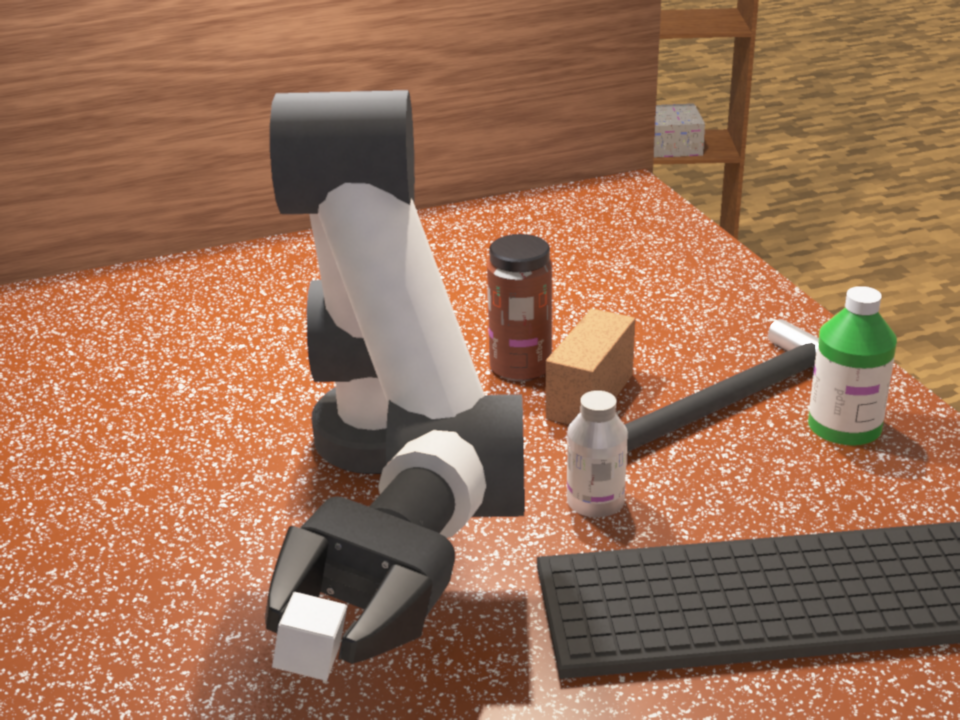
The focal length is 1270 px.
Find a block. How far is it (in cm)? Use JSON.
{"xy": [309, 636], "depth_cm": 75.4}
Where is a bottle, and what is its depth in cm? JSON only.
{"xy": [596, 457], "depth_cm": 109.1}
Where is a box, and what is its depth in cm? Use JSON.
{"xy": [589, 363], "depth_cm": 121.5}
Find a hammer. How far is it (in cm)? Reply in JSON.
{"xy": [730, 386], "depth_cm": 125.6}
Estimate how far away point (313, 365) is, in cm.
114.1
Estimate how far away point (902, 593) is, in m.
1.006
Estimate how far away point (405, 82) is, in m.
1.594
